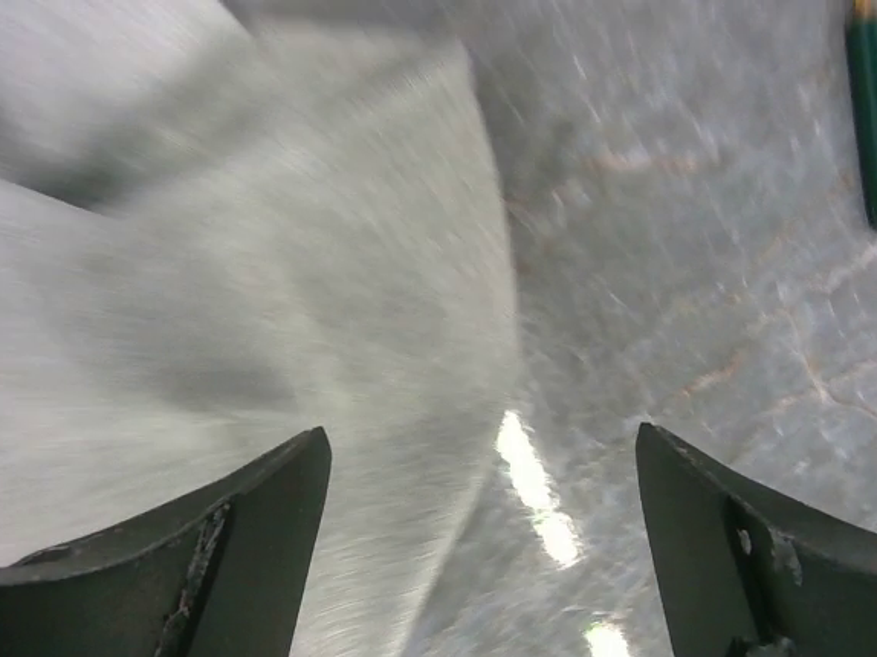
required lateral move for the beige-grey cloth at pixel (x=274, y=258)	Left
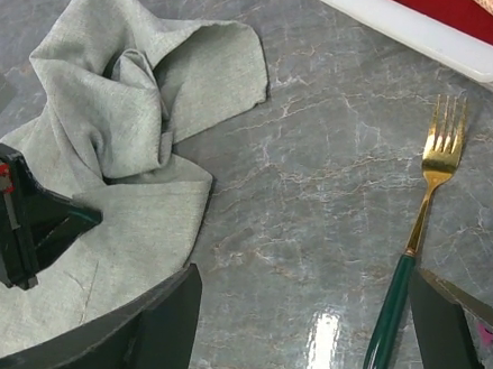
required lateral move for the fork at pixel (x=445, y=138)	Right
